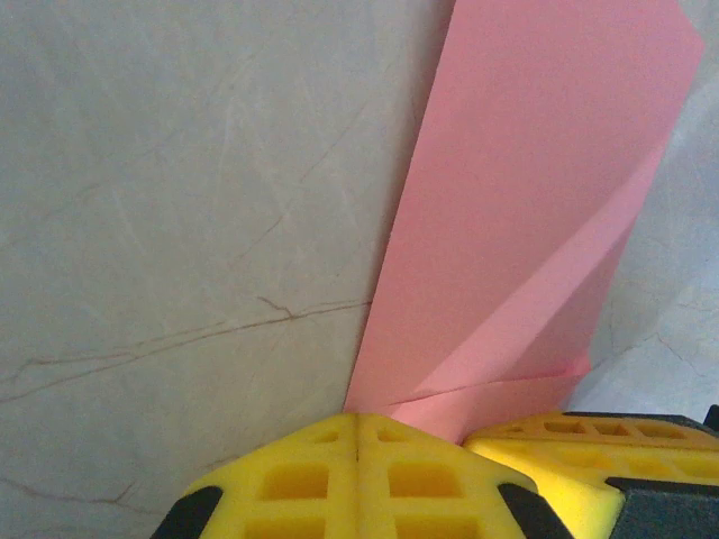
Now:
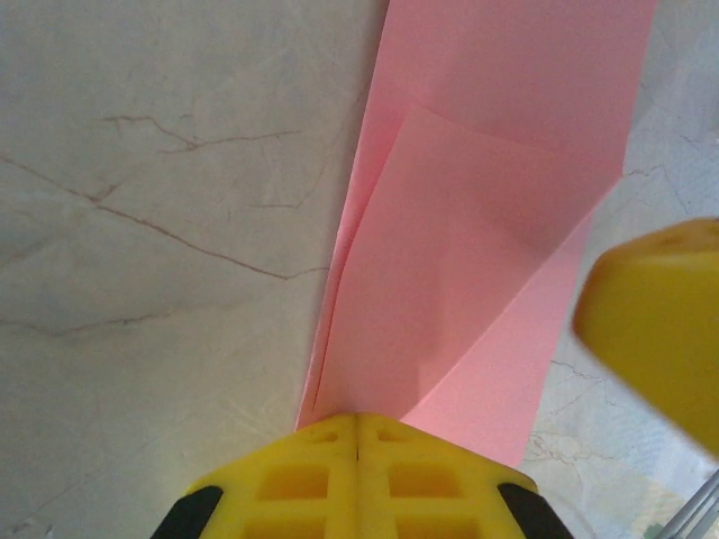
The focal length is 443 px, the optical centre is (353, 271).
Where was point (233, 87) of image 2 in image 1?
[292, 417]
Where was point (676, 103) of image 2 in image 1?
[670, 284]
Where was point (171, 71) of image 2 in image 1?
[250, 423]
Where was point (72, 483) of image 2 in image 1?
out of view
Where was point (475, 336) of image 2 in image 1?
hidden
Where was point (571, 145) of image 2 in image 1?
[565, 353]
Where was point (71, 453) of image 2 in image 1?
out of view
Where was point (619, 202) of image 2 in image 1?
[611, 376]
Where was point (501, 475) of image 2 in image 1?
on the gripper
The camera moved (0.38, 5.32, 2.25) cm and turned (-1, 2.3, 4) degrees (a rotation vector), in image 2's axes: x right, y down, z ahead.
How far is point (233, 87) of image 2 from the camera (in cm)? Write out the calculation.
In image 1: (292, 417)
Lens distortion: small
Corrected for the turn = (292, 417) rotated by (1, -2.3, -4) degrees = (284, 414)
Parallax in y = 414 - 87 = 327 px
Pixels from centre = 414 - 271 = 143 px
Depth = (focal length * move down - pixels from centre * move ahead) / parallax = (443 * 5.32 - 143 * 2.25) / 327 = (2356.76 - 321.75) / 327 = 2035.01 / 327 = 6.2 cm
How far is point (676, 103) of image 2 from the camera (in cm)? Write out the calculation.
In image 1: (670, 284)
Lens distortion: small
Corrected for the turn = (670, 284) rotated by (1, -2.3, -4) degrees = (644, 255)
Parallax in y = 255 - 103 = 152 px
Pixels from centre = 255 - 271 = -16 px
Depth = (focal length * move down - pixels from centre * move ahead) / parallax = (443 * 5.32 - (-16) * 2.25) / 152 = (2356.76 - (-36)) / 152 = 2392.76 / 152 = 15.7 cm
